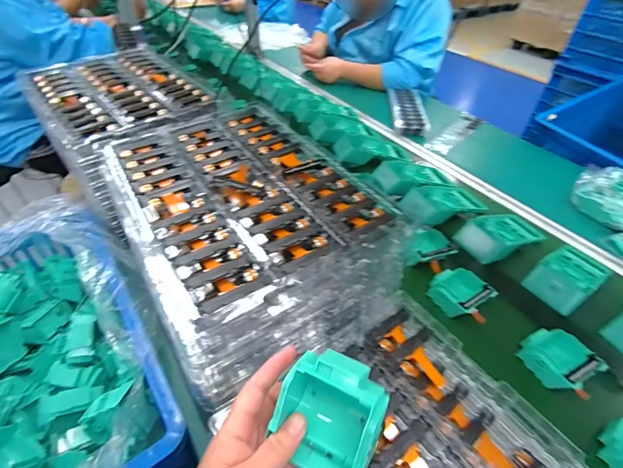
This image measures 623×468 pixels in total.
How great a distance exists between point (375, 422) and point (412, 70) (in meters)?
1.23

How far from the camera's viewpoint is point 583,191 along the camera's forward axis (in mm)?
791

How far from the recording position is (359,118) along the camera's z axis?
3.443ft

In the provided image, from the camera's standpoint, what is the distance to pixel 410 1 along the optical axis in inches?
46.60

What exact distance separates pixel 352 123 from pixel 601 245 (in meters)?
0.67

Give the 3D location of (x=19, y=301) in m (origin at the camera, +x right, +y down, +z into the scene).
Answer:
(-0.482, 0.111, 0.570)

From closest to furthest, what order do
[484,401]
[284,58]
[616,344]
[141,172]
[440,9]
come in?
[484,401]
[141,172]
[616,344]
[440,9]
[284,58]

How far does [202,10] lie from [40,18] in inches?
33.02

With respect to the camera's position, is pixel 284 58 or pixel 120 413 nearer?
pixel 120 413

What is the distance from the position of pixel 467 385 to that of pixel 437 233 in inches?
12.14

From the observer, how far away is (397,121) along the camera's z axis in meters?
1.01

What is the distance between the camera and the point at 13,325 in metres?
0.53

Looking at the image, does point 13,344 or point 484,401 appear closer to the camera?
point 484,401

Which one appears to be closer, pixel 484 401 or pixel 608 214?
pixel 484 401

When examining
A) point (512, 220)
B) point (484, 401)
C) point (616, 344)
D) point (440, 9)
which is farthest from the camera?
point (440, 9)

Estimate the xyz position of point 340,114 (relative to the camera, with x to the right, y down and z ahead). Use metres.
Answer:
(0.087, -0.357, 1.032)

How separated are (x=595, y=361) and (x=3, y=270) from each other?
92.0 cm

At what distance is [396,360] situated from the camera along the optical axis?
0.39m

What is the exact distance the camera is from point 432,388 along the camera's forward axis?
395 mm

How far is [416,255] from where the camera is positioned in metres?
0.61

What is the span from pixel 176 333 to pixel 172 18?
5.904 feet

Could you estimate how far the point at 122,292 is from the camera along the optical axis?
0.48m

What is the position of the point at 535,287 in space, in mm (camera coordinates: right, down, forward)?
(379, 91, 583)
